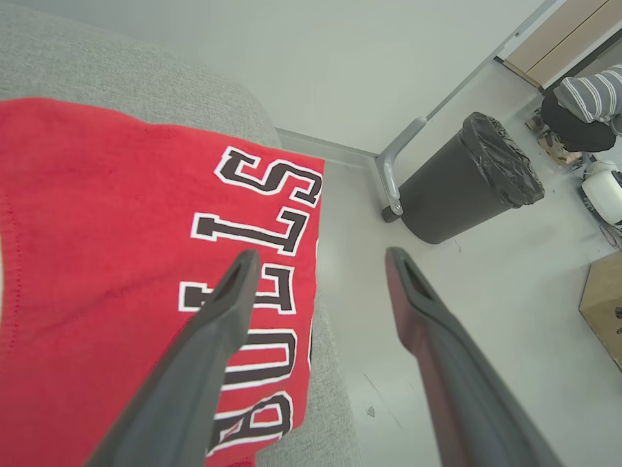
[request] Is the garment at (65, 259) farther from the camera than the black bin at (466, 181), or is it the other way around? Tell me briefly.
[reply] The black bin is further.
[request] Let me know the depth of point (53, 141). Tell me briefly.
[reply] Its depth is about 13.3 cm.
[request] What's nearer the camera in this picture, point (337, 55) or point (505, 399)? Tell me briefly.
[reply] The closer one is point (505, 399).
[request] Work out how far point (28, 73) is from the camera's viewpoint. Tell me briefly.
[reply] About 21.6 cm.
